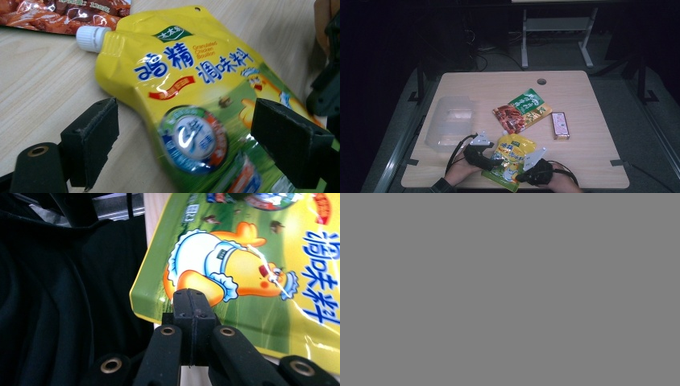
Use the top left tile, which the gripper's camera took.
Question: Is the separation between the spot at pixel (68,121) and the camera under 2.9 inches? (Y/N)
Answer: N

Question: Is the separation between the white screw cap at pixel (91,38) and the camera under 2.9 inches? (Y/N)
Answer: N

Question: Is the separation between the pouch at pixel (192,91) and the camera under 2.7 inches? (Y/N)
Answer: N

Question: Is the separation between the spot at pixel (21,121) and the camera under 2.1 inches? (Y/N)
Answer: N

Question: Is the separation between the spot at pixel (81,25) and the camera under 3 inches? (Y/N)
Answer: N

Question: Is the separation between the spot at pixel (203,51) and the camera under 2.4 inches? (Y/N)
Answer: N

